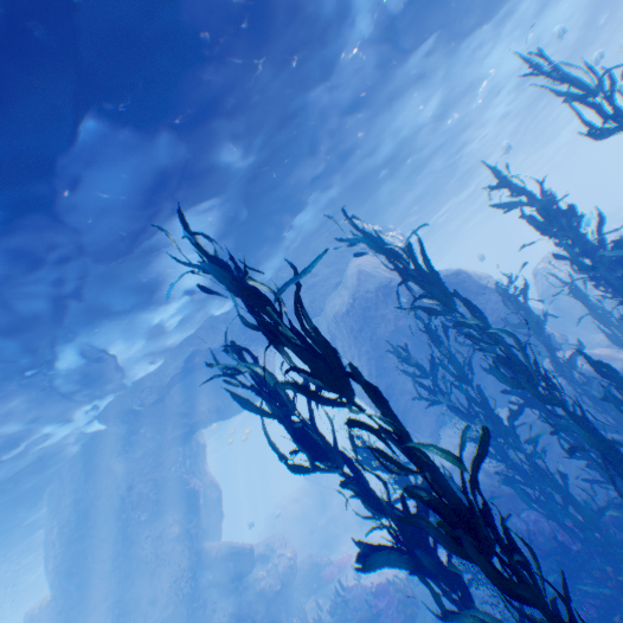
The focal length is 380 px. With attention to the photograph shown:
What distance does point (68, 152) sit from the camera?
6696 mm

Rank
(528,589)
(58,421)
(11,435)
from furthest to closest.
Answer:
(58,421) → (11,435) → (528,589)

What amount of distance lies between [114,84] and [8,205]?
2926 mm

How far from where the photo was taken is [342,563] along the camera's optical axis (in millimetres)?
19470

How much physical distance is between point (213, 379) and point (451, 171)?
18863 mm

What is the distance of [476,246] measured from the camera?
2944 inches

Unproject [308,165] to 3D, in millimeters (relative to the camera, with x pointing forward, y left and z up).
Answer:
(12423, 126, 4775)

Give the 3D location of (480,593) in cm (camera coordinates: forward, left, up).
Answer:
(1085, -472, -795)

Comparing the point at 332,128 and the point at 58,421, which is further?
the point at 58,421

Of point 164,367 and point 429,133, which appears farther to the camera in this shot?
point 429,133

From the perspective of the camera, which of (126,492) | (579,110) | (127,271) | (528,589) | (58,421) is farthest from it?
(579,110)

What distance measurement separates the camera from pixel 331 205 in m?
16.0

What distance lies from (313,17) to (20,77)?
5.81 meters

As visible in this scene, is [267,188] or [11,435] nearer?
[267,188]

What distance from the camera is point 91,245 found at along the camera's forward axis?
8.77m

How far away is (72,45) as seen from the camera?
18.2 ft

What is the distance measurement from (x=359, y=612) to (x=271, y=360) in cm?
1182

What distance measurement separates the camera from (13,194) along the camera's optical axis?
6601mm

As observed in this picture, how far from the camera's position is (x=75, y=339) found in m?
11.2

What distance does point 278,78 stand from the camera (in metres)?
8.76

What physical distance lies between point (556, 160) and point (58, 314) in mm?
61224

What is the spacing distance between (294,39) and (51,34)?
484 cm

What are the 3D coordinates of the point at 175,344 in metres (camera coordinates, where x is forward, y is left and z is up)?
(16.34, 5.98, -1.43)
